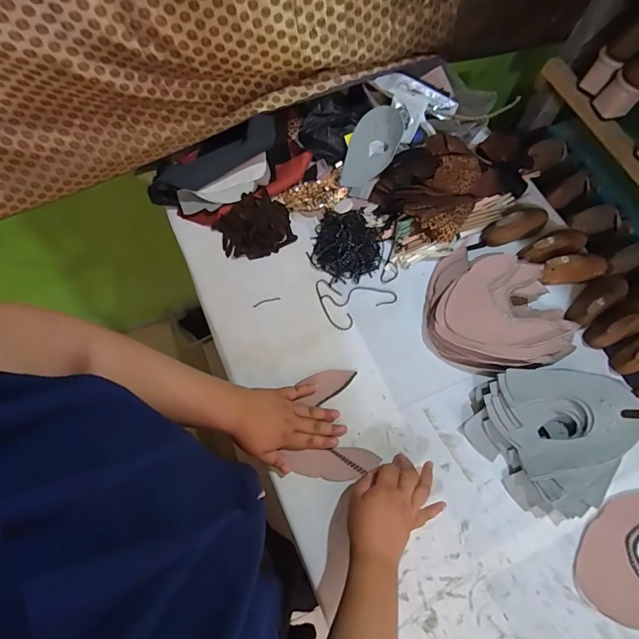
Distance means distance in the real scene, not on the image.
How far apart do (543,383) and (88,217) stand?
97.0cm

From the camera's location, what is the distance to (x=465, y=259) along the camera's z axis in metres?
0.717

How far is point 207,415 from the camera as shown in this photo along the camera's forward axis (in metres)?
0.489

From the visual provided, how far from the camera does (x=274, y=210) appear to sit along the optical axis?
2.442 ft

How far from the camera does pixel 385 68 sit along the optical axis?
0.810 metres

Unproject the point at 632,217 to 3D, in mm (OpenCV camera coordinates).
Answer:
(715, -234, 898)

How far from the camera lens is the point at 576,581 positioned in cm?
53.9

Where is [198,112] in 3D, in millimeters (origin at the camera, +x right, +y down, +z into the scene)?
(-250, -426, 809)

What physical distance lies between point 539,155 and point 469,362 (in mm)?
542

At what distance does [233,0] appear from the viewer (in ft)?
1.973

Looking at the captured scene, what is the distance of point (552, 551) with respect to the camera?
55.2 centimetres

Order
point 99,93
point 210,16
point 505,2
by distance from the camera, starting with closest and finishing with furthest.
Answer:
1. point 210,16
2. point 99,93
3. point 505,2

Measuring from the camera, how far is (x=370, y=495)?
50.6cm

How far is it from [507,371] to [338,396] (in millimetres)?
263

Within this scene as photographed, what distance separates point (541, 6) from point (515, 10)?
79 millimetres

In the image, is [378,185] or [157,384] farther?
[378,185]

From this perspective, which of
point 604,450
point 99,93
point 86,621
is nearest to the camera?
point 86,621

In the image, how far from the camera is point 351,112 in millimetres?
763

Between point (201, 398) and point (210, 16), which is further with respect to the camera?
point (210, 16)

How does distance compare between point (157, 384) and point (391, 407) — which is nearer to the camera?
point (157, 384)

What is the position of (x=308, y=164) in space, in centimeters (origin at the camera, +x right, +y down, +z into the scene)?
(-2.2, -30.2, 76.4)

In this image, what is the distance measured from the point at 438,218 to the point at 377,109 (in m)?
0.247

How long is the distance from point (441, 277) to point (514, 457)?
1.028 feet
